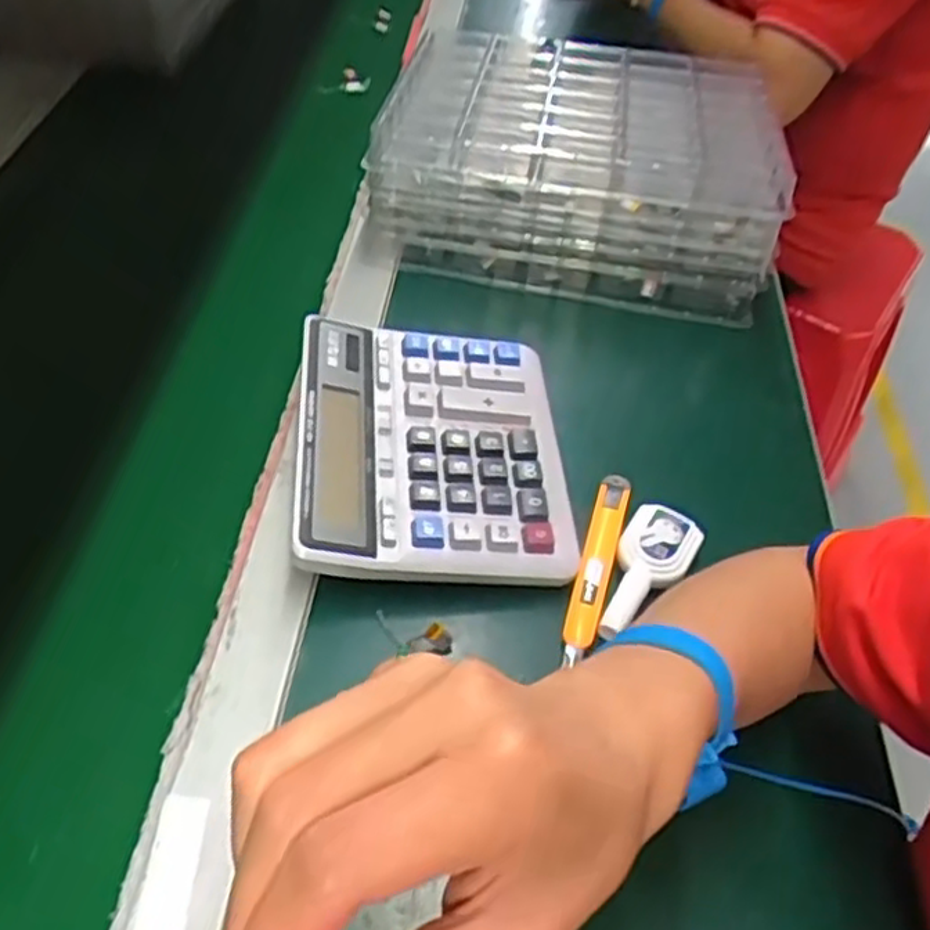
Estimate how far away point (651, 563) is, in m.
0.476
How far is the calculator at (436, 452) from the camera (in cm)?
52.3
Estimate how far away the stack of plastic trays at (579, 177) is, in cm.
72.3
